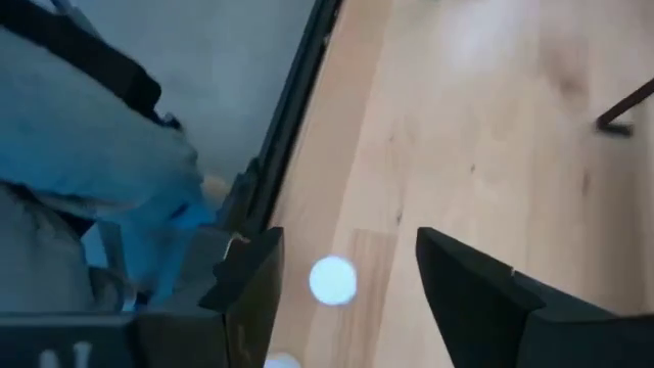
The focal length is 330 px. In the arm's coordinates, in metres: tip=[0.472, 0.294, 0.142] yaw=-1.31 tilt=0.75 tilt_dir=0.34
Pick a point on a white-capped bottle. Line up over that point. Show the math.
White-capped bottle: at (332, 280)
Where the gripper would land: (355, 272)
Error right in the picture ≈ -0.013 m
Error up in the picture ≈ -0.004 m
Picture right, in the arm's axes = (cos(yaw), sin(yaw)) = (cos(-1.31), sin(-1.31)) = (0.258, -0.966)
Picture up, in the arm's axes = (-sin(yaw), cos(yaw)) = (0.966, 0.258)
Move = error right · picture right + error up · picture up = -0.013 · (0.258, -0.966) + (-0.004) · (0.966, 0.258) = (-0.007, 0.012) m
Goal = tip + move = (0.472, 0.294) + (-0.007, 0.012) = (0.465, 0.306) m
Length of the move = √((-0.007)² + 0.012²) = 0.014 m
Already lined up (within 0.02 m)? 0.014 < 0.02, so yes
